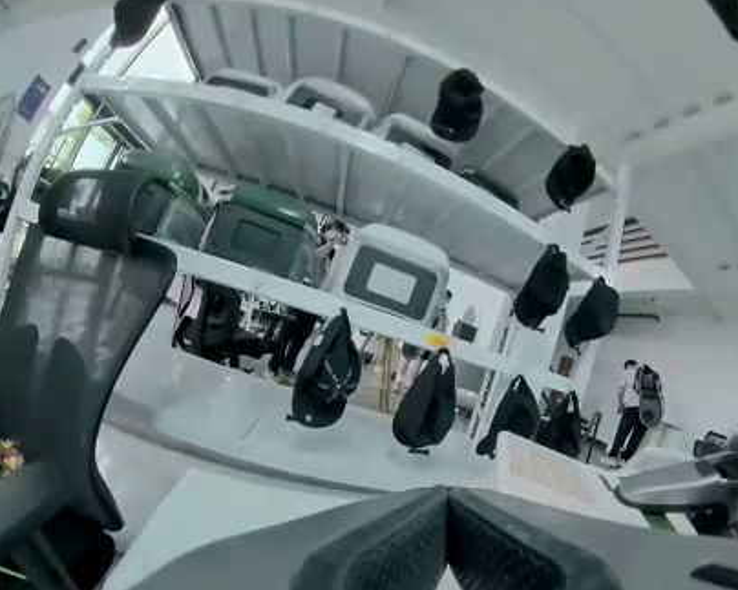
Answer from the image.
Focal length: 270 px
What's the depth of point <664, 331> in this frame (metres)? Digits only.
2.665
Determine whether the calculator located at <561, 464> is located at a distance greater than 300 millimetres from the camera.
No.
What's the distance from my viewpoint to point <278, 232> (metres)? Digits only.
0.798
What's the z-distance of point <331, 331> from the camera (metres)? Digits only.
0.616
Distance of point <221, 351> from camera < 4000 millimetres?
Yes.
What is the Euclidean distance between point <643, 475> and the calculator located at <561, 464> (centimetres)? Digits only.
6.7
